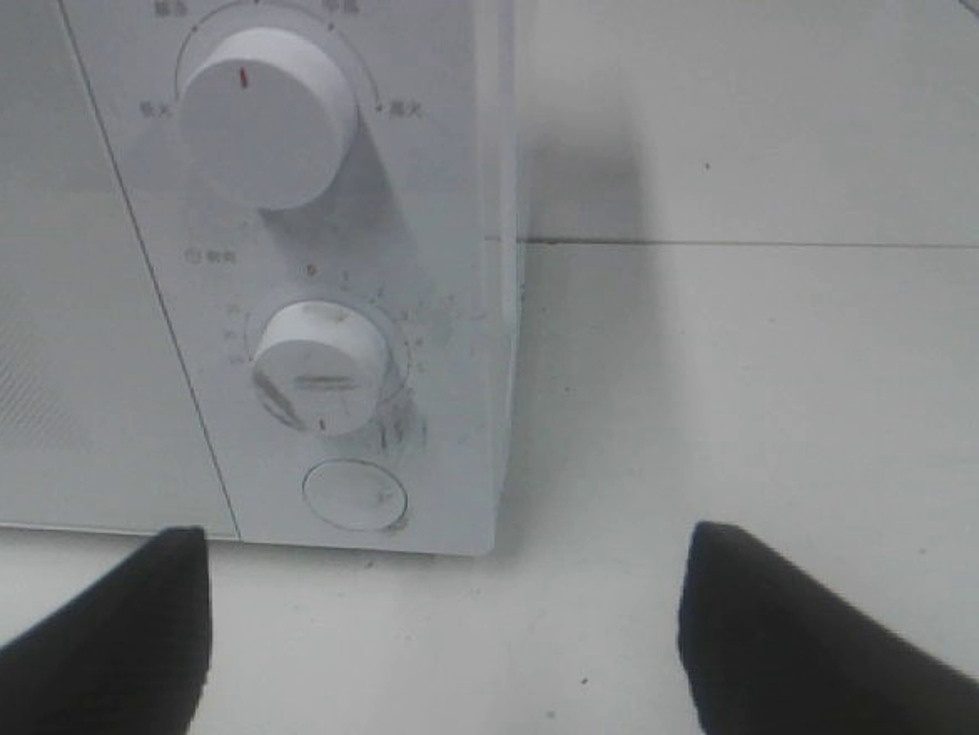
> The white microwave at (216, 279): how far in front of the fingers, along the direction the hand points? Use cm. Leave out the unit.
12.8
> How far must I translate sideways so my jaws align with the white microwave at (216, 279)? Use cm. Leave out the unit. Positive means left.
6.2
